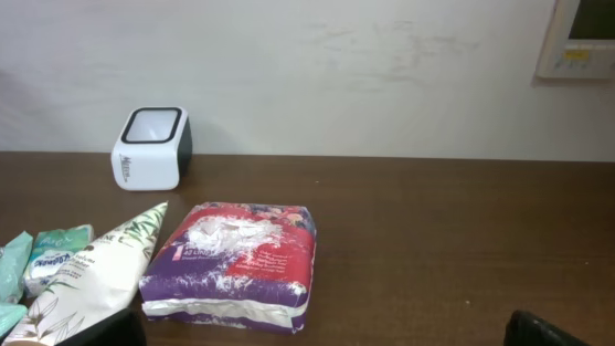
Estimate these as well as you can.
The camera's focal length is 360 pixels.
(1) Drag the green packet @ <60, 242> horizontally toward the nearest side edge of the frame. Which of its sides is at the back, left or right?
Solution: right
(2) Suppose you stand behind the camera facing the same way. Which shoulder, left or right, is the white Pantene sachet @ <92, 289> closer to?
Solution: left
(3) If a tool sits on the left side of the white Pantene sachet @ <92, 289> in the camera's view and pushes it sideways, will the white Pantene sachet @ <92, 289> move away from the gripper?
Solution: no
